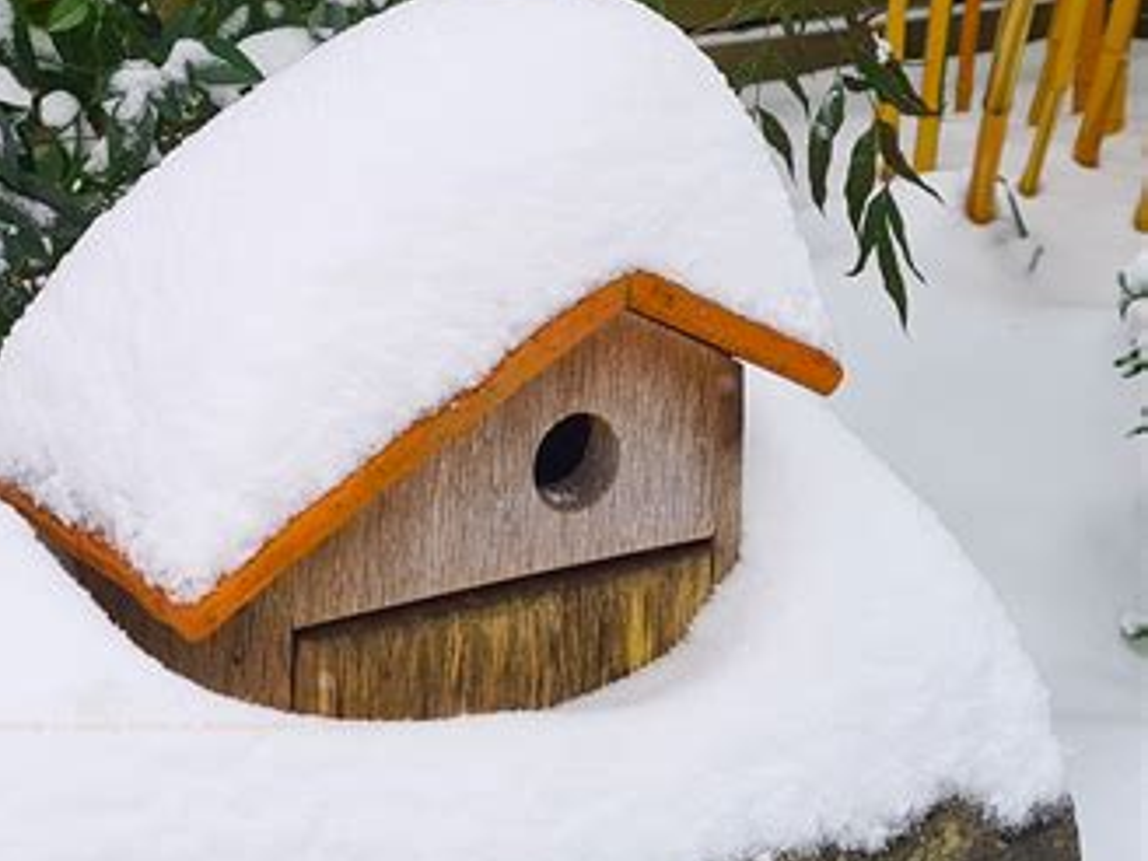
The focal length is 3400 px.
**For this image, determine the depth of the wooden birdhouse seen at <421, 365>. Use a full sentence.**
The wooden birdhouse seen at <421, 365> sits 965 mm from the camera.

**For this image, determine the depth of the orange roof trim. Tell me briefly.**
The orange roof trim sits 966 mm from the camera.

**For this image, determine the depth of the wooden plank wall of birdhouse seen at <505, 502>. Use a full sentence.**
The wooden plank wall of birdhouse seen at <505, 502> sits 1014 mm from the camera.

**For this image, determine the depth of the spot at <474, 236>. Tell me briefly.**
The spot at <474, 236> sits 983 mm from the camera.

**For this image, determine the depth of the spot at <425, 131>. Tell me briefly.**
The spot at <425, 131> sits 1010 mm from the camera.

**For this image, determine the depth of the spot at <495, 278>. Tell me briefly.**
The spot at <495, 278> sits 978 mm from the camera.

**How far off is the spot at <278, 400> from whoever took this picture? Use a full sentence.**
As far as I can tell, the spot at <278, 400> is 960 mm from the camera.

